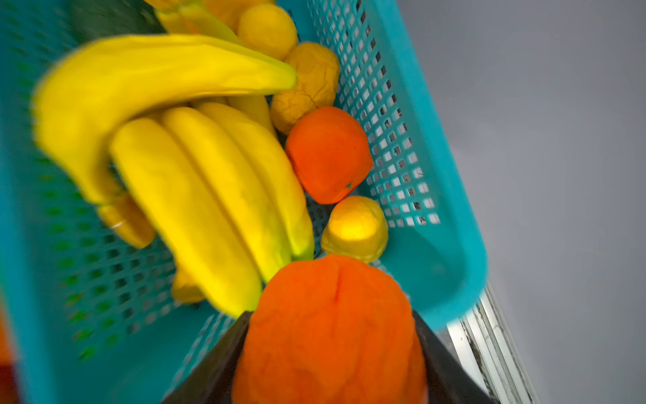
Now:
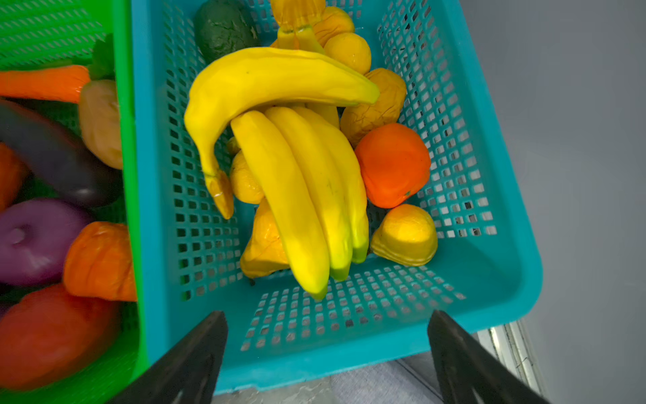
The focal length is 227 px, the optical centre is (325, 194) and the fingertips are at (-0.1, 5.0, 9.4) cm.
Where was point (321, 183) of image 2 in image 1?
[232, 195]
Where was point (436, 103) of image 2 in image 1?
[368, 78]
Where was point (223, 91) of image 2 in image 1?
[82, 101]
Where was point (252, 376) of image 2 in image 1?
out of view
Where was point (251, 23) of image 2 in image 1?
[140, 4]
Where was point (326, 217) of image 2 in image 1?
[246, 232]
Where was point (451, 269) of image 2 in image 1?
[402, 263]
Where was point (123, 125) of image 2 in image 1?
out of view
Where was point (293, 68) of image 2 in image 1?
[170, 60]
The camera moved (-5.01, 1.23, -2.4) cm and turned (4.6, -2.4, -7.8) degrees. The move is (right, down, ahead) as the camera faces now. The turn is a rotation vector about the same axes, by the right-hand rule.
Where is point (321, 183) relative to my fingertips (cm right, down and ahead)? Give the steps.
In image 1: (232, 195)
Lens distortion: small
With the camera's turn undone = (232, 195) rotated by (-4.6, 2.4, 7.8) degrees = (242, 201)
Disparity in x = 242 - 321 = -79 px
Pixels from centre = 242 - 325 = -83 px
Depth = (focal length * move right - pixels from centre * move ahead) / disparity = (227 * (-5.01) - (-83) * (-2.4)) / (-79) = (-1137.27 - 199.2) / (-79) = -1336.47 / (-79) = 16.9 cm
Right of the camera = (x - centre x) * depth / focal length = (321 - 325) * 16.9 / 227 = -0.3 cm
Down from the camera = (y - centre y) * depth / focal length = (183 - 194) * 16.9 / 227 = -0.8 cm
From the fingertips = (right, down, depth) - fingertips = (-0.3, -0.8, 16.9) - (-0.1, 5.0, 9.4) = (-0.2, -5.8, 7.5) cm
Would the fingertips close on that exact spot? no
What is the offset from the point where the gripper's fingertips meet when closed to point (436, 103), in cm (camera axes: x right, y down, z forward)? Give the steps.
In image 1: (368, 78)
Lens distortion: small
With the camera's turn undone = (368, 78) rotated by (-4.6, 2.4, 7.8) degrees = (390, 106)
Disparity in x = 390 - 436 = -46 px
Pixels from centre = 390 - 325 = 65 px
Depth = (focal length * move right - pixels from centre * move ahead) / disparity = (227 * (-5.01) - 65 * (-2.4)) / (-46) = (-1137.27 - (-156)) / (-46) = -981.27 / (-46) = 21.3 cm
Right of the camera: about 10.4 cm
Down from the camera: about -8.0 cm
From the fingertips = (right, down, depth) - fingertips = (10.4, -8.0, 21.3) - (-0.1, 5.0, 9.4) = (10.5, -13.0, 11.9) cm
Would the fingertips close on that exact spot? no
